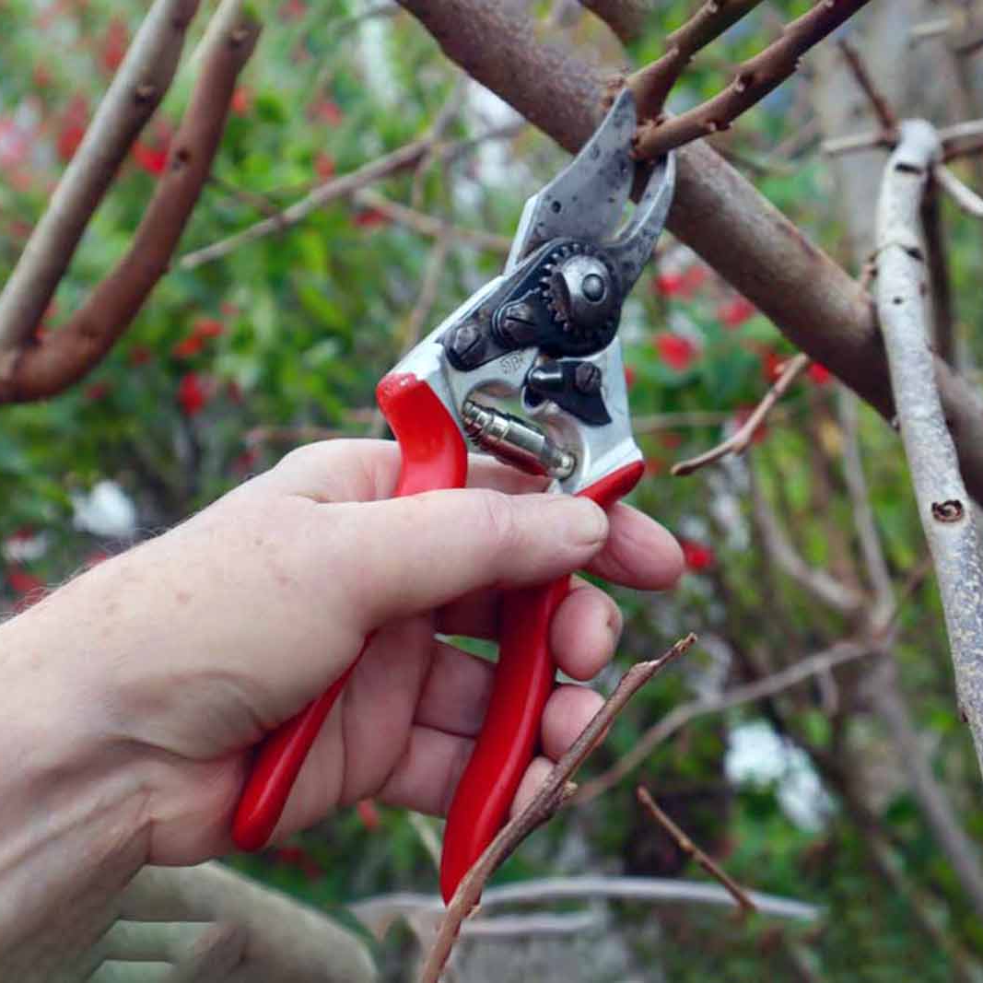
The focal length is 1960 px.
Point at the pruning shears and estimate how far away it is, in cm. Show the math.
Pixel: (544, 434)
Endpoints: (442, 887), (626, 89)
Size in pixels = √((626 - 442)² + (887 - 89)²) = 819 px
Actual size ≈ 20.5 cm
Depth = focal length × actual size / size in pixels = 1960 × 20.5 / 819 = 49.1 cm
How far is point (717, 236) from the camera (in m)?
0.477
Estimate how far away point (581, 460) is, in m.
0.506
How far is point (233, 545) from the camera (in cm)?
45.1
